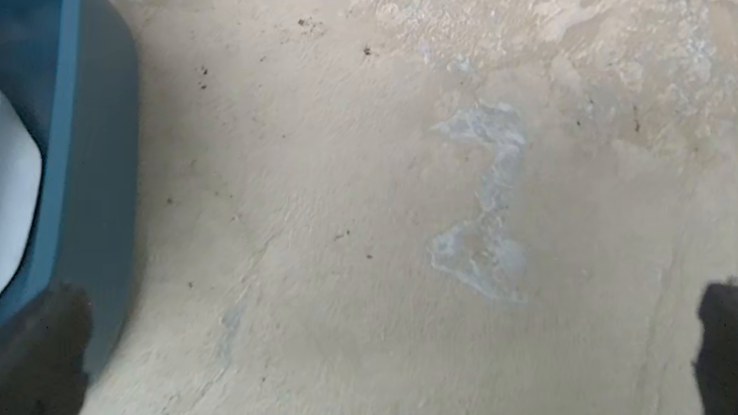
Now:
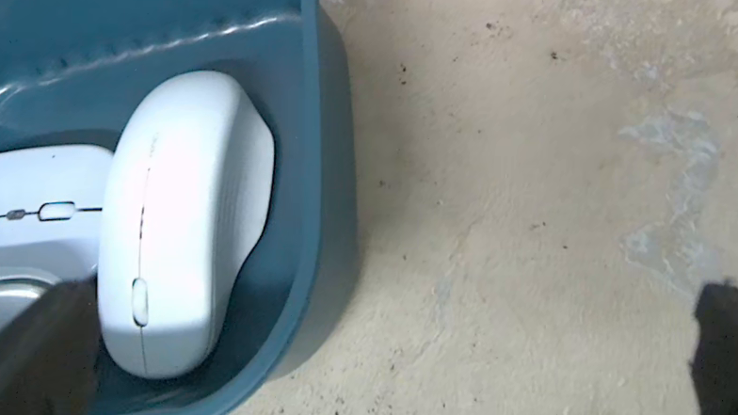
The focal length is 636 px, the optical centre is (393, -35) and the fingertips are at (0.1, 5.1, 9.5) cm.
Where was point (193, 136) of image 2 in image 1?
out of view
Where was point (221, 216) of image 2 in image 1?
out of view
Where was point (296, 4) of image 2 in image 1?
out of view
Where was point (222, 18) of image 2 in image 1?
out of view
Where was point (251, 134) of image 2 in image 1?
[11, 151]
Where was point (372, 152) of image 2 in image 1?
[161, 166]
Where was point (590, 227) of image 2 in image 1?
[396, 232]
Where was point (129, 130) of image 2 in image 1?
out of view
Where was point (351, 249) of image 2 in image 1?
[124, 281]
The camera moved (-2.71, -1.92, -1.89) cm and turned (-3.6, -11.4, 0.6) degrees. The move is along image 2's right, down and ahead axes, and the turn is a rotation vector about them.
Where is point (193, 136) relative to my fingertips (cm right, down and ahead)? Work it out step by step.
Same point in image 1: out of view, so can't triangulate
Estimated depth ≈ 25.6 cm
Right of the camera ≈ -8.0 cm
Down from the camera ≈ 6.4 cm
Offset = (right, down, depth) − fingertips = (-8.0, 6.4, 25.6) − (0.1, 5.1, 9.5) = (-8.1, 1.3, 16.1) cm
Would closing now pinch that exact spot? no
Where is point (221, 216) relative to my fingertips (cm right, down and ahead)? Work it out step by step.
Same point in image 1: out of view, so can't triangulate
Estimated depth ≈ 24.6 cm
Right of the camera ≈ -6.6 cm
Down from the camera ≈ 9.1 cm
Offset = (right, down, depth) − fingertips = (-6.6, 9.1, 24.6) − (0.1, 5.1, 9.5) = (-6.7, 4.0, 15.1) cm
Would closing now pinch that exact spot? no
